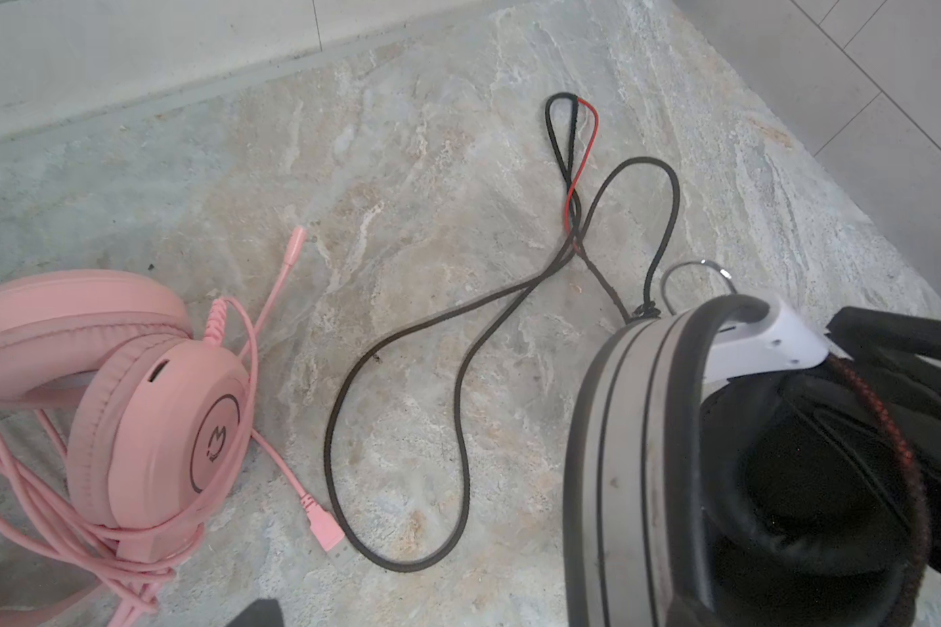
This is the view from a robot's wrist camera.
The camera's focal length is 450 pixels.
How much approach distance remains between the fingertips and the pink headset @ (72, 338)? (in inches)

5.7 inches

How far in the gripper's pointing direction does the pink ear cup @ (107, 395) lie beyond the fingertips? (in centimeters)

12.0 centimeters

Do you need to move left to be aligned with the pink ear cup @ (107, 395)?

yes

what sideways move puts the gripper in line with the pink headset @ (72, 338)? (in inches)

left by 7.7 inches

